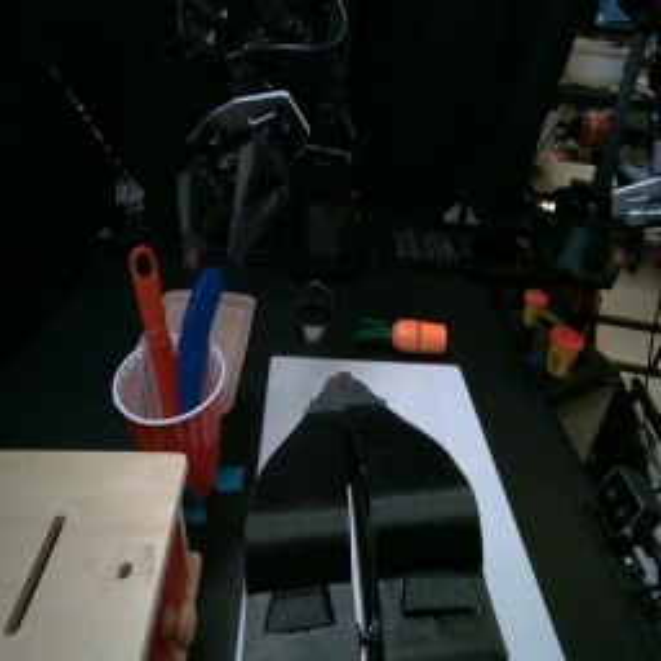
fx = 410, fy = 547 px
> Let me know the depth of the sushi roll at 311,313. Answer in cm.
61.2 cm, roughly.
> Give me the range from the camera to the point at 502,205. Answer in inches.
Estimated at 34.8 in.
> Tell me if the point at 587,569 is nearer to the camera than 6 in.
no
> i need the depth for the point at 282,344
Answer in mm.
I'd estimate 602 mm.
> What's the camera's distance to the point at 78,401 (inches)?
The depth is 19.7 in.
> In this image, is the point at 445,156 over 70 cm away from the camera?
yes
